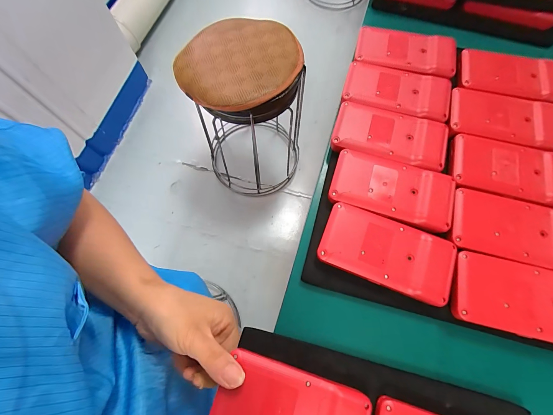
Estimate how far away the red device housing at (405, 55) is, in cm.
33.2
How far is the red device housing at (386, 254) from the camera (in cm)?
25.2
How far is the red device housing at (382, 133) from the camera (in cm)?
29.0
